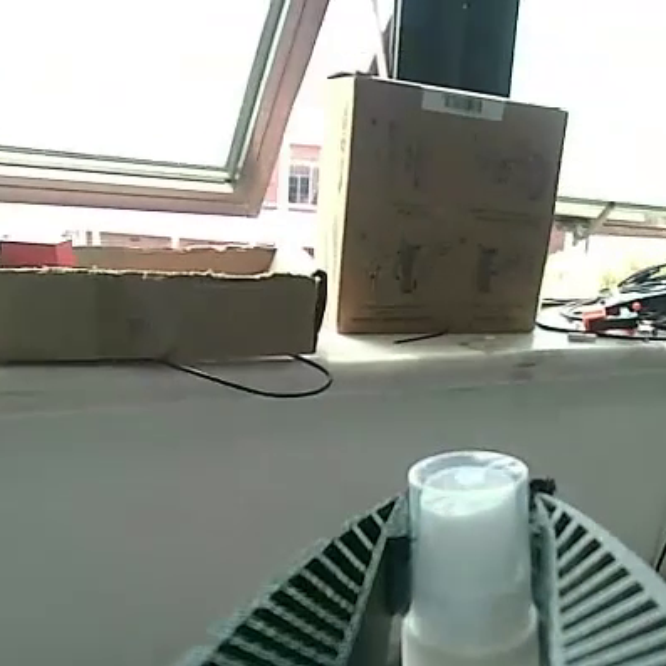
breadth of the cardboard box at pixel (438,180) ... 18.4 centimeters.
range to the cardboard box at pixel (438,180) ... 55.8 centimeters.
